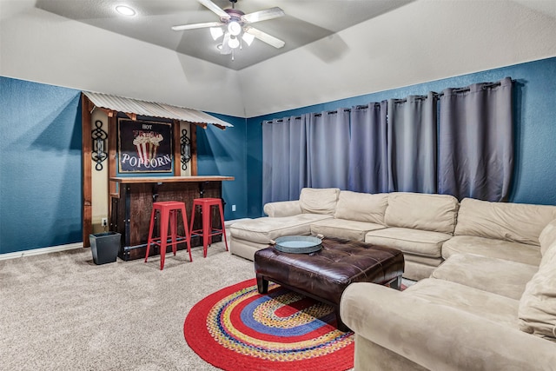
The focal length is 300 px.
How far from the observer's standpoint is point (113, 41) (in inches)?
153

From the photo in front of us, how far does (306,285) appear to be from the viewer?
2.20 meters

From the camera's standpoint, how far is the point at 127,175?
15.4ft

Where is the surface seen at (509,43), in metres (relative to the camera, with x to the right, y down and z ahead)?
(2.36, -1.45, 3.08)

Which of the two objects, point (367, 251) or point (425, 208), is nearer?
point (367, 251)

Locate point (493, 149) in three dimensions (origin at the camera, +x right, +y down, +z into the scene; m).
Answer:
(2.37, -0.39, 3.33)

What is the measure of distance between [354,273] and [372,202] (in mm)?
2013

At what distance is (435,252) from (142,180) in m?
3.34

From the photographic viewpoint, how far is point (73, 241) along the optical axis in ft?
14.0

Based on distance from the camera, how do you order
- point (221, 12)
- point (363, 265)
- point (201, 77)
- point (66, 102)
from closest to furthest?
point (363, 265) → point (221, 12) → point (66, 102) → point (201, 77)

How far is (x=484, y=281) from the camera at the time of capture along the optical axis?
188 centimetres

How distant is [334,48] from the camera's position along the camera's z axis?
160 inches

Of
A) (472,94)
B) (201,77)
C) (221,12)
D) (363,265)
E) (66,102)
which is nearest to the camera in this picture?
(363,265)

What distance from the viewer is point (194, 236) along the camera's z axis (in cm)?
434

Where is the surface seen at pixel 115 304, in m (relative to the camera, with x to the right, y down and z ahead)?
(-1.35, 0.99, 2.51)

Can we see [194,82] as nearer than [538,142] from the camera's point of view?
No

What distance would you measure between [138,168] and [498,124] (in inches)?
192

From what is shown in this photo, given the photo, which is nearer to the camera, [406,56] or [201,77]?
[406,56]

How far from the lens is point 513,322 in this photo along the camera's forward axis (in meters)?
1.35

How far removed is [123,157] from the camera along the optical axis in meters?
4.66

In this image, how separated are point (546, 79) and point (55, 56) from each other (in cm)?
553

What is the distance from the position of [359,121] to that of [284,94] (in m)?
1.49

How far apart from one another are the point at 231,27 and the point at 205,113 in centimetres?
281
